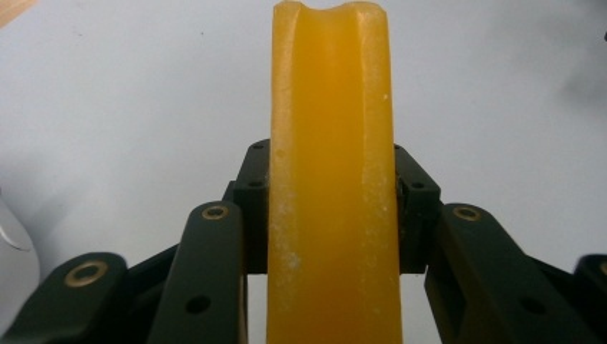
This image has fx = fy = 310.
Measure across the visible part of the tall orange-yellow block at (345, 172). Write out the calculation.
True size ≈ 3.3 cm
Opposite edges: (269, 172), (394, 172)
Apparent size = 394 − 269 = 125 px
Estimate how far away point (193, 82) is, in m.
0.241
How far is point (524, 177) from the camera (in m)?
0.221
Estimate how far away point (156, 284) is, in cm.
6.9
